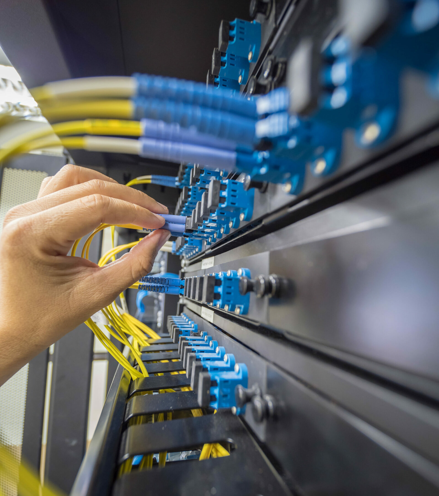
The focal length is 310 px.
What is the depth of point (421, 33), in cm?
6.0
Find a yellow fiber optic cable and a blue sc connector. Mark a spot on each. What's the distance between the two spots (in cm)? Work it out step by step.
Yellow fiber optic cable: at (86, 88), depth ≈ 9.4 cm
Blue sc connector: at (193, 93), depth ≈ 8.2 cm
Difference in the image plane ≈ 3.4 cm
Depth difference = 9.4 - 8.2 = 1.2 cm
Distance = sqrt(difference in the image plane^2 + depth difference^2) = sqrt(3.4^2 + 1.2^2) = 3.6 cm
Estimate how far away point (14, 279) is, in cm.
12.8
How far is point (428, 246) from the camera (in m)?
0.061
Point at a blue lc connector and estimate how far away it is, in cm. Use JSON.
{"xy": [162, 284], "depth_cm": 23.2}
